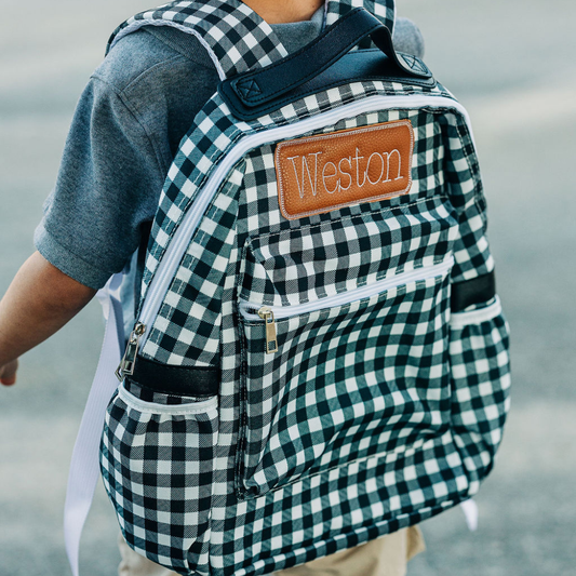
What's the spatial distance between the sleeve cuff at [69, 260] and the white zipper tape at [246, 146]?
They're about 183 mm apart.

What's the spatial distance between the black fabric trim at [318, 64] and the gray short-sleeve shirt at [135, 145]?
They're about 161 mm apart.

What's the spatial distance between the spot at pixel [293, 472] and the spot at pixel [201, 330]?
They're about 171 mm apart.

